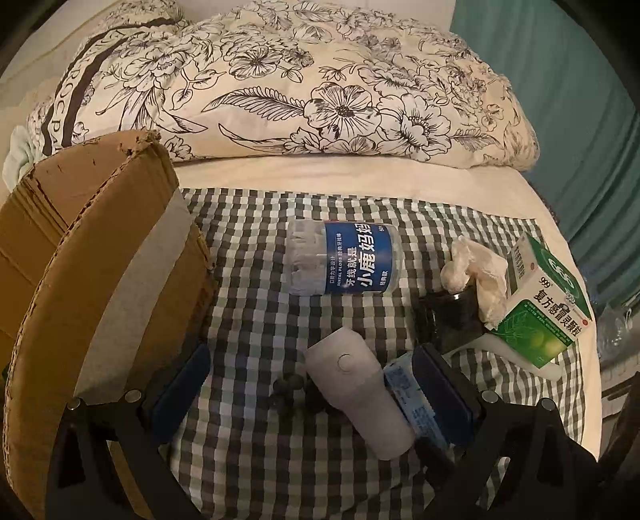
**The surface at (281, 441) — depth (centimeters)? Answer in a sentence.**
Looking through the camera, the surface at (281, 441) is about 15.2 cm away.

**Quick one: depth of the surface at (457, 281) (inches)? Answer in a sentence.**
The depth of the surface at (457, 281) is 6.5 in.

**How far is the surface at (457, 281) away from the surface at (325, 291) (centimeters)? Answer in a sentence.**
distance from the surface at (457, 281) to the surface at (325, 291) is roughly 10.6 cm

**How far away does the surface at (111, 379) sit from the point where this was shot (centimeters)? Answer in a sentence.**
The surface at (111, 379) is at a depth of 7.5 cm.

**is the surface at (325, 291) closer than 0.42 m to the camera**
yep

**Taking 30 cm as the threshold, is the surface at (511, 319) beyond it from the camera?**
nope

